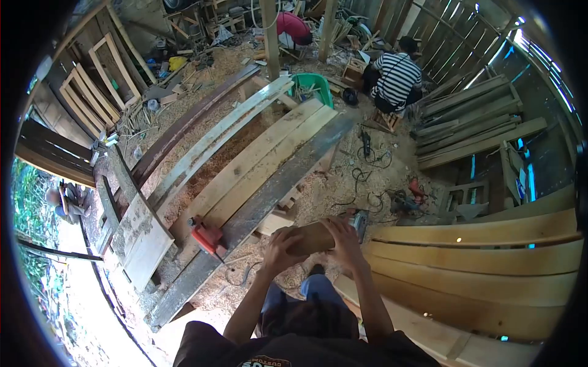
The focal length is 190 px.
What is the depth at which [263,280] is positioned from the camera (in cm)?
45.1

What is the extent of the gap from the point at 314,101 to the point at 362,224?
1015 mm

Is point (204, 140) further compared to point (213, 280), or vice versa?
point (213, 280)

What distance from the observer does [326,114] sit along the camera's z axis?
3.911ft

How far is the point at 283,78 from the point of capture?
131.2 cm

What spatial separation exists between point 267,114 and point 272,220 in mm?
1095

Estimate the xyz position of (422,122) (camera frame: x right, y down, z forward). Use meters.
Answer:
(1.460, -0.800, 1.840)

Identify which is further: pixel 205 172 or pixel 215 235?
pixel 205 172

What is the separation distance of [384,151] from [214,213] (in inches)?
63.77

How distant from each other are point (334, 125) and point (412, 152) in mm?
1193

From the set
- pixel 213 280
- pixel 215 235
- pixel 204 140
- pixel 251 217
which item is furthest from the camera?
pixel 213 280

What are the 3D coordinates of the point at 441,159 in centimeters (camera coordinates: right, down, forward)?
(141.5, -29.5, 150.3)

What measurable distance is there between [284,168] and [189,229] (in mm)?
661

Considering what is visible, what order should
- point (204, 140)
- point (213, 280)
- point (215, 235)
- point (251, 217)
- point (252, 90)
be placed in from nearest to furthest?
point (215, 235) → point (251, 217) → point (204, 140) → point (213, 280) → point (252, 90)

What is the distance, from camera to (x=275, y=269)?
47.4cm

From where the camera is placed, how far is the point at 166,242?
0.787 meters

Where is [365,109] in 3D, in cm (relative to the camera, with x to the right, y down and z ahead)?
(72.8, -90.1, 191.5)

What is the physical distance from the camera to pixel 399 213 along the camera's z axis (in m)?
1.510

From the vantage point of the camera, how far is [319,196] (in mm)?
1584

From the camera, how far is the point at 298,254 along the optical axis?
0.507 m

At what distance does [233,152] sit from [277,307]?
1.263 meters

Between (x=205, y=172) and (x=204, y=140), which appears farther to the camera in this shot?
(x=205, y=172)

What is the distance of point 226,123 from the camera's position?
1.117 meters
